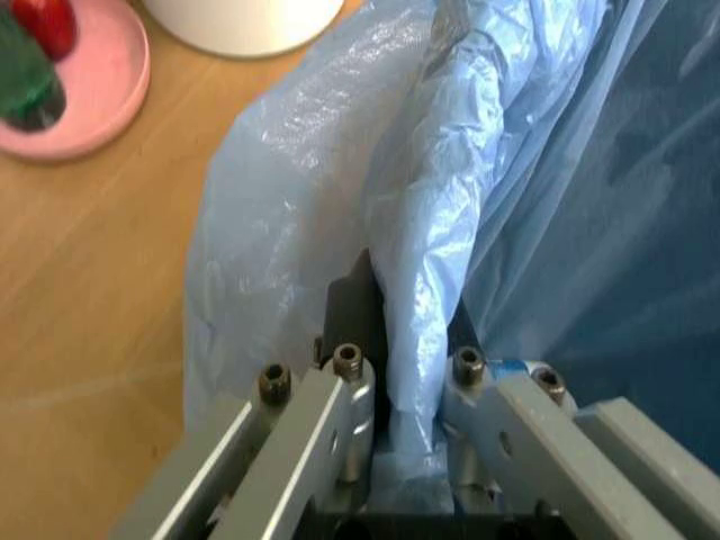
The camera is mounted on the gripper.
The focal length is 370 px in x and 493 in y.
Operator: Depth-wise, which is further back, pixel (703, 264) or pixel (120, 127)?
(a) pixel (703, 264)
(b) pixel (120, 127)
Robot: (b) pixel (120, 127)
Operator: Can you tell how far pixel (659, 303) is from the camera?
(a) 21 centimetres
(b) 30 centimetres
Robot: (a) 21 centimetres
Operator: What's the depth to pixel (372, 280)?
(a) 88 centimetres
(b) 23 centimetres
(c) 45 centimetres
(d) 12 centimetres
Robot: (d) 12 centimetres
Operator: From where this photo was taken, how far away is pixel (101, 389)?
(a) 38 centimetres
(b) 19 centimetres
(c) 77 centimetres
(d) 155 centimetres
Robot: (a) 38 centimetres
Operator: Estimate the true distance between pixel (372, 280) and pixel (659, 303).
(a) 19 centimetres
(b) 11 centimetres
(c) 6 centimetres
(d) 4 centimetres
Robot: (a) 19 centimetres
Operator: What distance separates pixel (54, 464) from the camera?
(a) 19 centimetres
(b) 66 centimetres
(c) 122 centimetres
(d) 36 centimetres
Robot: (d) 36 centimetres
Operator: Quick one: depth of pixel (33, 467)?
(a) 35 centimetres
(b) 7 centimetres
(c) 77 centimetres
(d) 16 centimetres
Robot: (a) 35 centimetres
